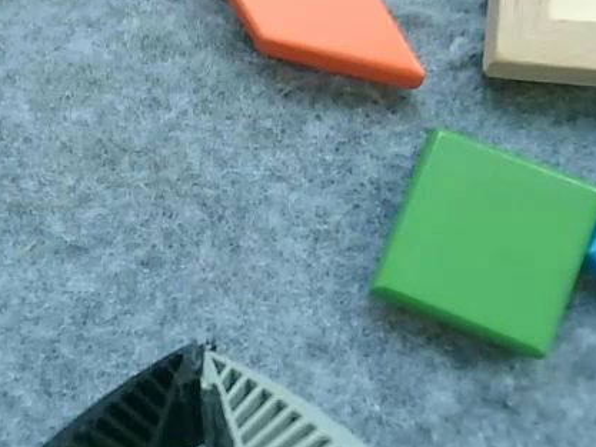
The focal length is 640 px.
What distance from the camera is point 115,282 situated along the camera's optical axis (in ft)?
0.444

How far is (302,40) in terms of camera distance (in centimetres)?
13.4

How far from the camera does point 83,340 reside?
0.437 feet

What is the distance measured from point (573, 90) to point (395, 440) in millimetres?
82

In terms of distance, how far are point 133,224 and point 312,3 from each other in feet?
0.192

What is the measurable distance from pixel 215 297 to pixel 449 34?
2.94 inches

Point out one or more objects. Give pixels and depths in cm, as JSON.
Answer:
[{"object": "green square", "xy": [489, 239], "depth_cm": 12.8}]

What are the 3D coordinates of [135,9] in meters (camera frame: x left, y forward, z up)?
(0.036, 0.144, 0.047)

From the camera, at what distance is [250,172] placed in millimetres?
139

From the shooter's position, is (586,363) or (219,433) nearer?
(219,433)

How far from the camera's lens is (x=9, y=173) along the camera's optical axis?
0.139 metres

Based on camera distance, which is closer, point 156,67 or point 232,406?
point 232,406

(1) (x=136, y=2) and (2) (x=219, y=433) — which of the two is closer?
(2) (x=219, y=433)

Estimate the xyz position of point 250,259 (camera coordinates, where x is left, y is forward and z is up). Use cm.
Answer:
(1.0, 13.7, -0.8)

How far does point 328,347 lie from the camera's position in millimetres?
134

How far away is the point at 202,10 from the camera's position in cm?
14.4

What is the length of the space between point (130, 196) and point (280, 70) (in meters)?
0.042

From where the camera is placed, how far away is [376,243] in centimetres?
13.7
